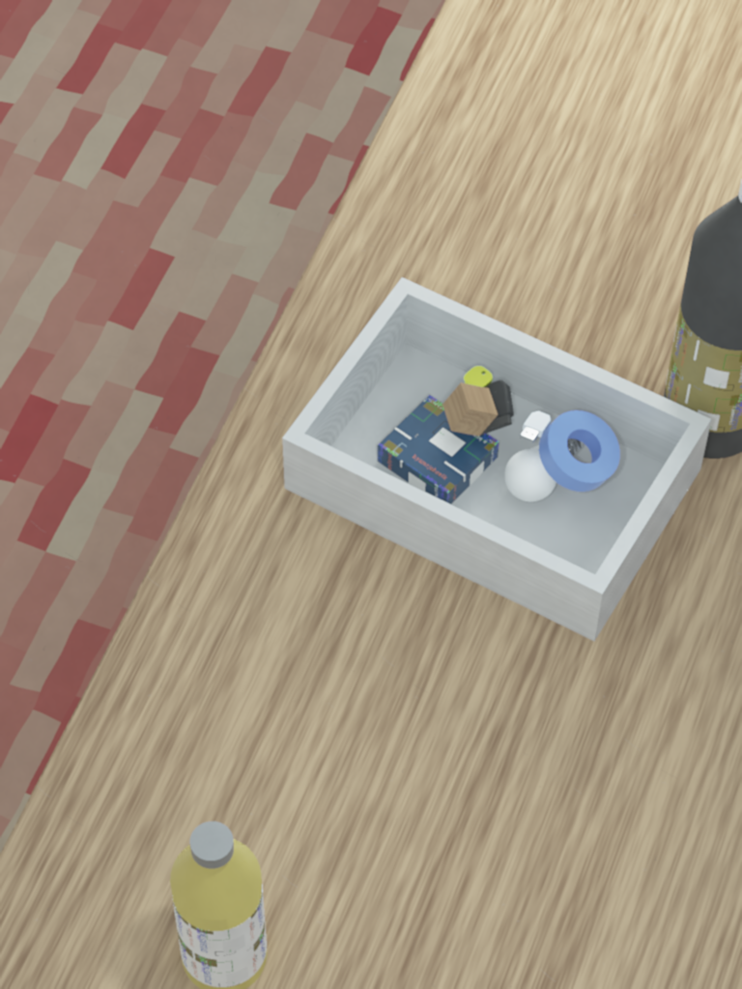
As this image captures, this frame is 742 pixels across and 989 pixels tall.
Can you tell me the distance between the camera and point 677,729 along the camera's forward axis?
75.48 inches

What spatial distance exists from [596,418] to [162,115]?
167.1cm

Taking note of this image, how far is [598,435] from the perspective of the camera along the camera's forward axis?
2014 millimetres

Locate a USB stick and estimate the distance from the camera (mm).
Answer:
(535, 426), 2007 mm

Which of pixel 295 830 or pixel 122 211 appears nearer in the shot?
pixel 295 830

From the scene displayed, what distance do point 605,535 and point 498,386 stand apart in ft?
0.52

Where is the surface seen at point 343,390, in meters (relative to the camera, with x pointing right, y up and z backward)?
(-0.024, 0.089, -2.029)

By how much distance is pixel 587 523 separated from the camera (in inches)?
79.67

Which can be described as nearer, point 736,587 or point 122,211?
point 736,587

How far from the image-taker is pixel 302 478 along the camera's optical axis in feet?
6.62

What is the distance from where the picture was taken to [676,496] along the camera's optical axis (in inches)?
79.24

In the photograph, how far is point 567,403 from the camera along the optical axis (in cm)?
206.6

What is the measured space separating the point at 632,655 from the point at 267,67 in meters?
1.85

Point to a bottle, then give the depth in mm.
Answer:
(219, 910), 1670 mm

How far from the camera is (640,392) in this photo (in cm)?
201.2

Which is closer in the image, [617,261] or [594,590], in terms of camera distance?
[594,590]

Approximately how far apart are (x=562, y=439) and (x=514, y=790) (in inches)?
12.08

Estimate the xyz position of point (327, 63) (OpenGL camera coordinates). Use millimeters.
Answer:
(-67, 653, -3595)

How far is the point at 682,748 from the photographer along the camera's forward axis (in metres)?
1.91
